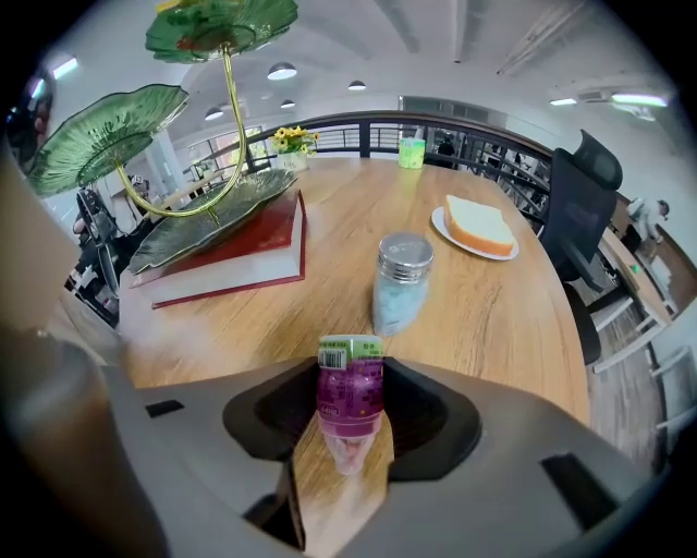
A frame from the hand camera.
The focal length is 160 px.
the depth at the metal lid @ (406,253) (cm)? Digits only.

8.3

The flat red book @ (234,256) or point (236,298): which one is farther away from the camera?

point (236,298)

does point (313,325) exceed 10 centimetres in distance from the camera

yes

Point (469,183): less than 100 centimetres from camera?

yes

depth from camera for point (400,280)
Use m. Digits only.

0.085

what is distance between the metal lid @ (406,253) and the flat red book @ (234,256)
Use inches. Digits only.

6.3

